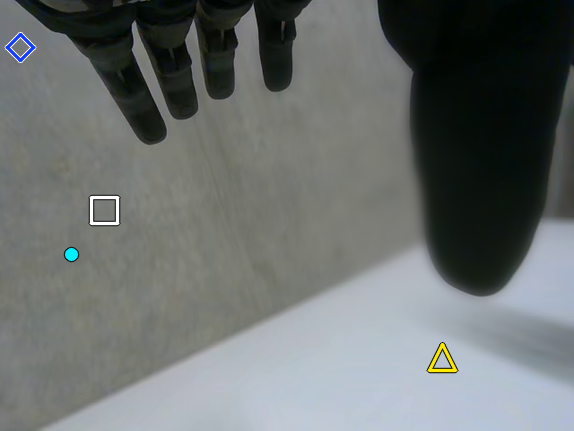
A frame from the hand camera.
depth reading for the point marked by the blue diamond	56cm
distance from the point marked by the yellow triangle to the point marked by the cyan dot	62cm
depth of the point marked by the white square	62cm
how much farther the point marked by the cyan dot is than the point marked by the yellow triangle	11cm
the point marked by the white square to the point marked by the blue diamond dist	29cm
